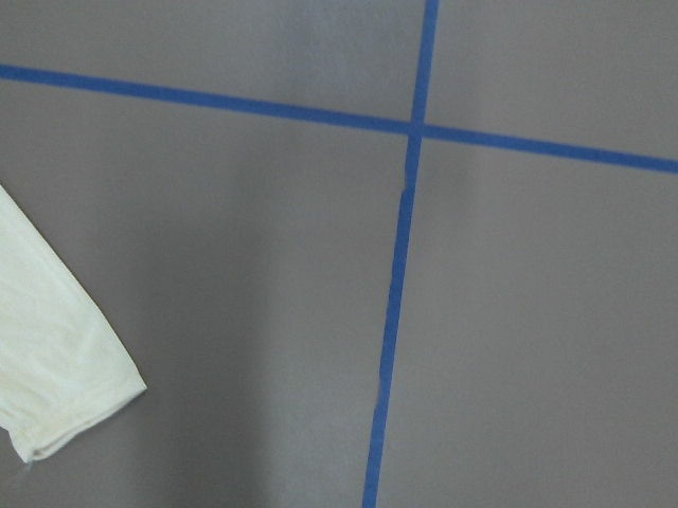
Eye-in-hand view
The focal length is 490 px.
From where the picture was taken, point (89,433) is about 35 centimetres away.
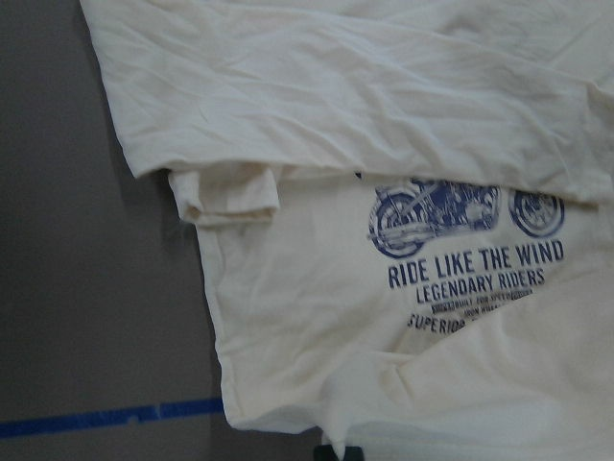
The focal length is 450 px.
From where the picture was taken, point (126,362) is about 30 centimetres away.
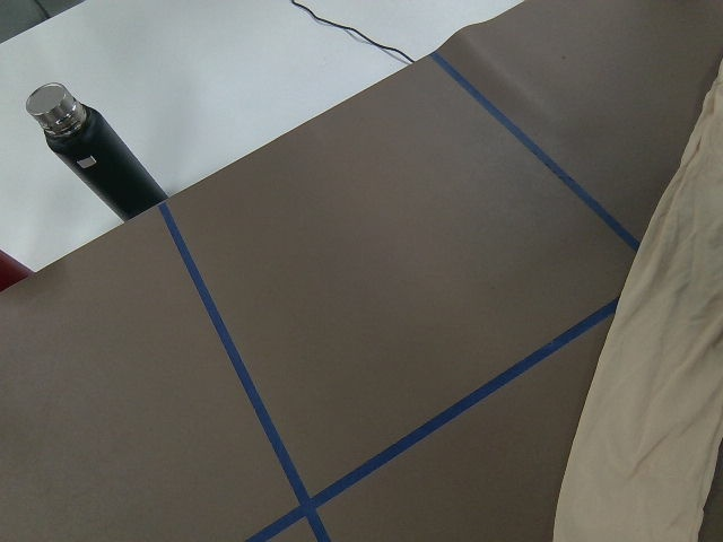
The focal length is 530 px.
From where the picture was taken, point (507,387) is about 48 centimetres away.
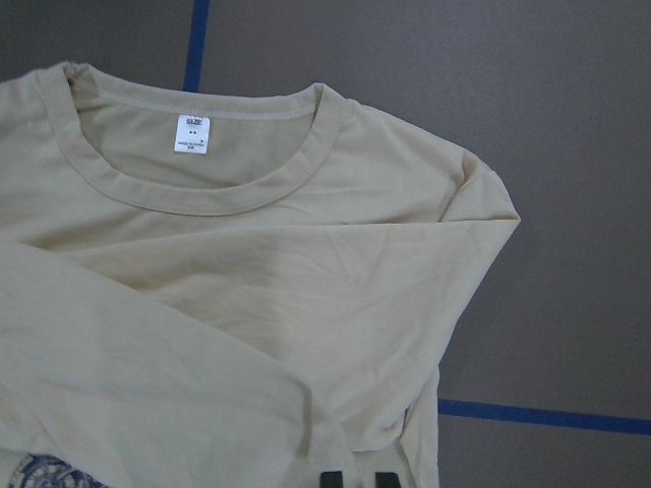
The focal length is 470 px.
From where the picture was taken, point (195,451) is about 24 centimetres away.
